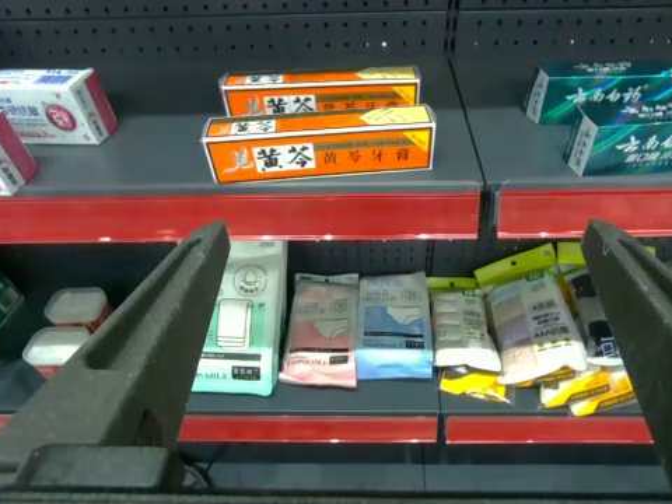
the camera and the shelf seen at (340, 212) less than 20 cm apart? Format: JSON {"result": false}
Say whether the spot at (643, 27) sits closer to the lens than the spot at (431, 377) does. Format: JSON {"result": true}
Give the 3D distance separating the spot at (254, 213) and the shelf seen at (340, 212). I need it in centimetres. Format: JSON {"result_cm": 7.2}
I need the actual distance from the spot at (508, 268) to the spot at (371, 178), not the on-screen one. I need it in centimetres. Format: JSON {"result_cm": 47.7}
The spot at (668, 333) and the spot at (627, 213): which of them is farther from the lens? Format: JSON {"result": "spot at (627, 213)"}
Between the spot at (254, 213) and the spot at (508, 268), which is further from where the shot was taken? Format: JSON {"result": "spot at (508, 268)"}
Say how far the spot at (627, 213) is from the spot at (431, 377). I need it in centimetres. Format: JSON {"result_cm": 41.4}
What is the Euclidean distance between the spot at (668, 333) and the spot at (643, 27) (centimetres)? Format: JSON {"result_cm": 63.4}
